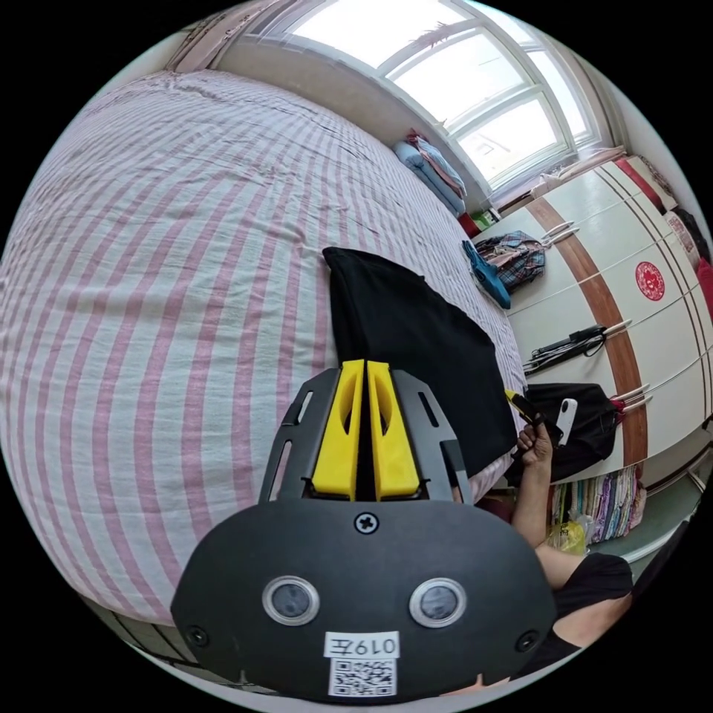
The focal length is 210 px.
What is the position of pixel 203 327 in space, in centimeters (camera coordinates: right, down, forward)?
(-16.3, -3.5, 18.2)

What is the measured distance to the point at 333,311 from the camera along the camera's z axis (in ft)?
0.96

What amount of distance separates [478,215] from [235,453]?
332.9 cm

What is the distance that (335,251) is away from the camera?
0.32 metres

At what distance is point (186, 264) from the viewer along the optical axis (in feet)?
0.58

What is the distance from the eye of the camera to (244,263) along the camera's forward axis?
230mm

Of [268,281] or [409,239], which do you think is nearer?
[268,281]

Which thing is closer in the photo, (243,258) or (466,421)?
(243,258)

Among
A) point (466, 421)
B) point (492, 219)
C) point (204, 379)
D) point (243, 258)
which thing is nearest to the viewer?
point (204, 379)

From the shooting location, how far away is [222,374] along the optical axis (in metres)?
0.18

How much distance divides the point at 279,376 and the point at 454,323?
0.48 meters

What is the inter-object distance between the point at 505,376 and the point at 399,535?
37.16 inches

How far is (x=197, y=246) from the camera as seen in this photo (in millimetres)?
190

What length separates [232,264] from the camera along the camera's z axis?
0.717 ft

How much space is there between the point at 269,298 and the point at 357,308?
12.0cm

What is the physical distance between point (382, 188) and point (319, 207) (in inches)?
18.33

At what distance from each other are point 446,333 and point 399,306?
0.580 ft

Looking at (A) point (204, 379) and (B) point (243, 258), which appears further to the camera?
(B) point (243, 258)

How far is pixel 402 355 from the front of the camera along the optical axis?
338 mm

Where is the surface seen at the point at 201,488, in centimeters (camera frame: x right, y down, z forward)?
(-13.7, 11.1, 12.9)

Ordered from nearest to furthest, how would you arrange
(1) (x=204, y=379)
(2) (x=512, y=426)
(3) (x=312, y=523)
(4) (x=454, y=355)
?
(3) (x=312, y=523) → (1) (x=204, y=379) → (4) (x=454, y=355) → (2) (x=512, y=426)

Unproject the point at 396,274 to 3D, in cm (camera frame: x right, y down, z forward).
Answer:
(7.3, -16.7, 38.2)

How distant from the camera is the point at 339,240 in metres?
0.36
